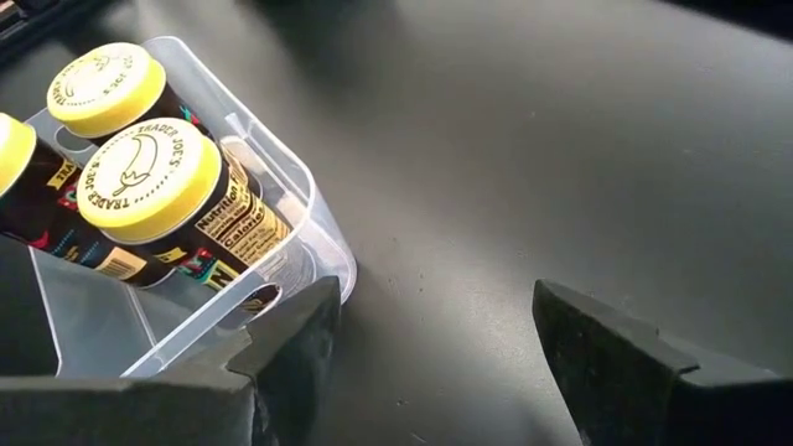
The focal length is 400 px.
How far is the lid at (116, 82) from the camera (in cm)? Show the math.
True size ≈ 4.7 cm
Opposite edges: (60, 120), (152, 58)
Size in pixels = sqrt((152 - 60)^2 + (120 - 58)^2) = 111 px
Distance = focal length * true size / size in pixels = 400 * 4.7 / 111 = 16.9 cm
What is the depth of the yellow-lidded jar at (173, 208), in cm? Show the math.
True size ≈ 4.4 cm
Opposite edges: (133, 244), (226, 162)
Size in pixels = sqrt((226 - 133)^2 + (244 - 162)^2) = 124 px
Distance = focal length * true size / size in pixels = 400 * 4.4 / 124 = 14.2 cm
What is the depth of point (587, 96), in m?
0.260
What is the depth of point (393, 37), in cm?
33.5
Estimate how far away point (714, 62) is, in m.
0.250
